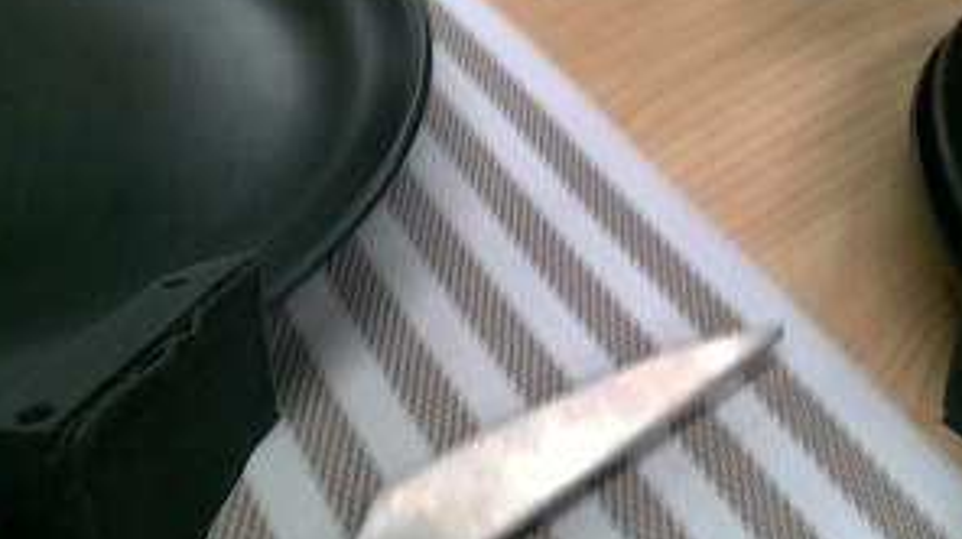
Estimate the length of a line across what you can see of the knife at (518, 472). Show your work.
True span ≈ 2.0 cm
Edges: (490, 431), (549, 517)
Apparent span = sqrt((549 - 490)^2 + (517 - 431)^2) = 104 px
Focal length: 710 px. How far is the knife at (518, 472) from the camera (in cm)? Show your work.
Depth = focal length * true span / apparent span = 710 * 2.0 / 104 = 13.7 cm
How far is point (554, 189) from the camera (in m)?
0.20
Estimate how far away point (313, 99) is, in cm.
19.4
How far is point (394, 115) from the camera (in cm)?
17.3
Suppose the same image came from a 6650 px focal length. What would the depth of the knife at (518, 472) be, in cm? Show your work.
Depth = focal length * true span / apparent span = 6650 * 2.0 / 104 = 127.9 cm
